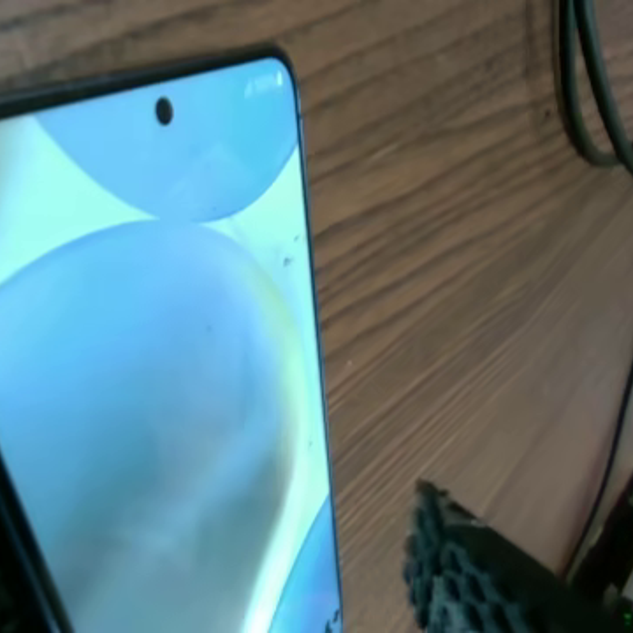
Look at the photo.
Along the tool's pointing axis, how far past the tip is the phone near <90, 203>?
Roughly 5 millimeters ahead of the tips.
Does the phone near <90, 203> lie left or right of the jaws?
Left, that's it.
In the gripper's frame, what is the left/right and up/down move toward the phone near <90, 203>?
Shift 20 millimeters to the left and 52 millimeters up.
